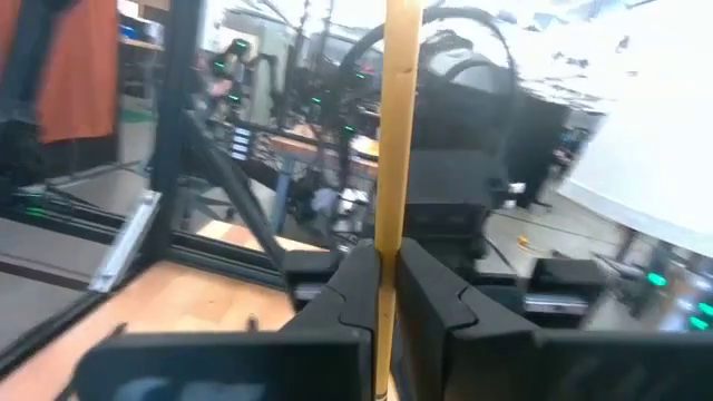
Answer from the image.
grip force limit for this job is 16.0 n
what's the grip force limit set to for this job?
the grip force limit is 16.0 n.
what is distance of the spot at column 216, row 162 to the camera
(in cm)
50.8
Camera-to-yellow-orange pencil at column 394, row 134 range? (in cm)
8.4
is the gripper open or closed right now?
it's closed on the thing between its fingers.
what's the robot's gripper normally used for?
it's used for grabbing and holding things.
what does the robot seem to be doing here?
holding up a yellow stick or pencil
